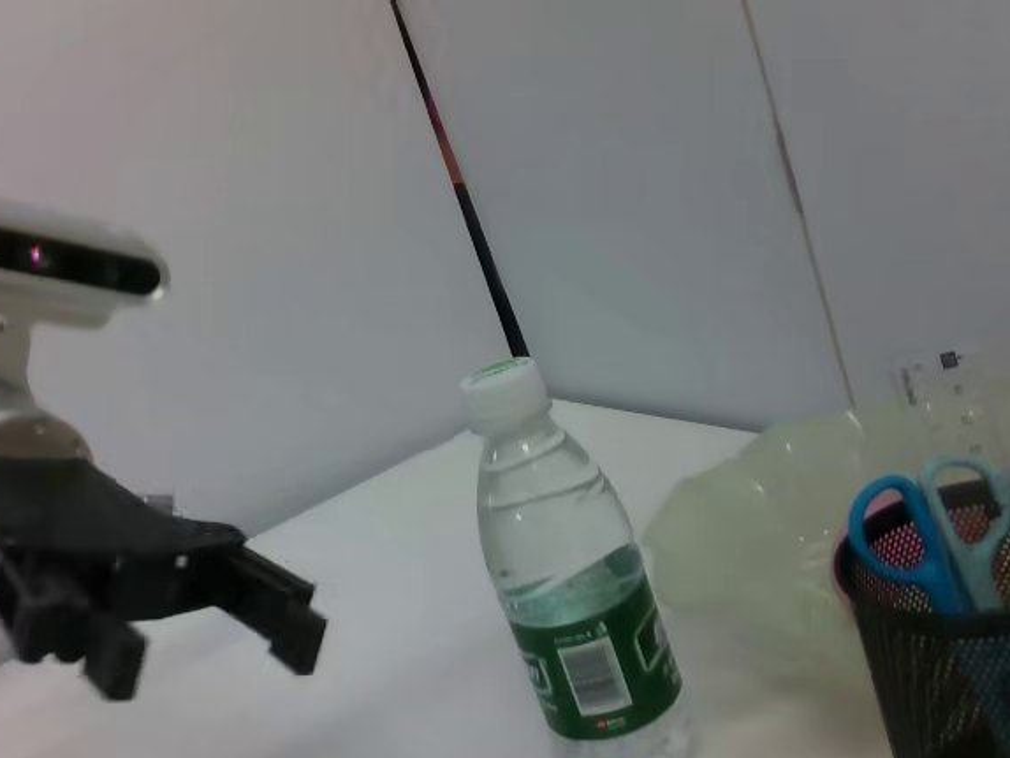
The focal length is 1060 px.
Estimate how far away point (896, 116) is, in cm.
52.9
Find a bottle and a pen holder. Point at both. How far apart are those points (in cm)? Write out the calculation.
Bottle: at (565, 567), depth ≈ 39.9 cm
Pen holder: at (944, 672), depth ≈ 30.5 cm
Gap in the image plane ≈ 9.9 cm
Depth gap = 39.9 - 30.5 = 9.4 cm
Distance = √(gap in the image plane² + depth gap²) = √(9.9² + 9.4²) = 13.7 cm
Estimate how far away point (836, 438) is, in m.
0.564
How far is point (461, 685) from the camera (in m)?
0.556
